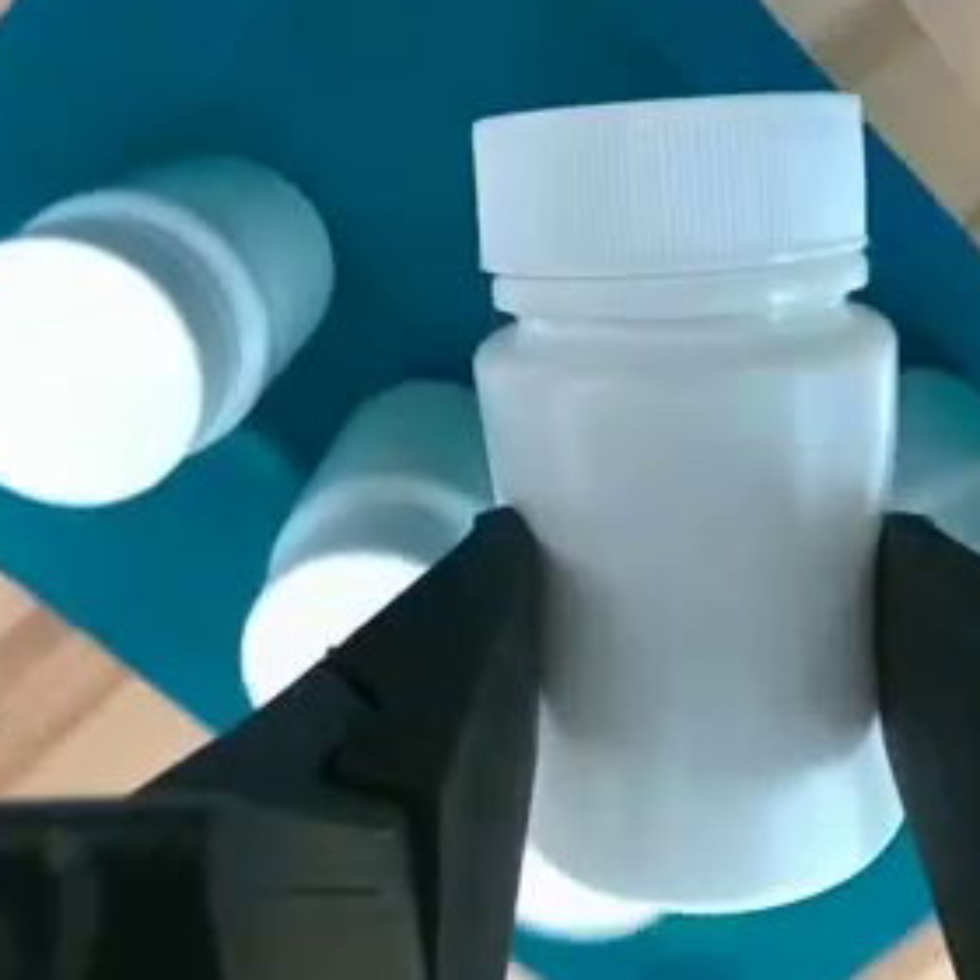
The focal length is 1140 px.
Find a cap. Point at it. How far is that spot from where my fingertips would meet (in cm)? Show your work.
Where the fingertips would meet: pixel (732, 572), depth ≈ 10.9 cm
Cap: pixel (670, 173), depth ≈ 8.9 cm
Forward = object depth - fingertip depth = 8.9 - 10.9 = -2.0 cm
Right of the fingertips ≈ -0.7 cm
Down from the fingertips ≈ -3.5 cm
Total distance = √(forward² + right² + down²) = √((-2.0)² + (-0.7)² + (-3.5)²) = 4.1 cm
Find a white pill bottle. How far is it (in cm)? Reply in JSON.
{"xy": [673, 491], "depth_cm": 9.2}
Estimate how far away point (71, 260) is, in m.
0.134
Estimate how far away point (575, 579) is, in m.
0.097
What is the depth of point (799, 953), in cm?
19.3
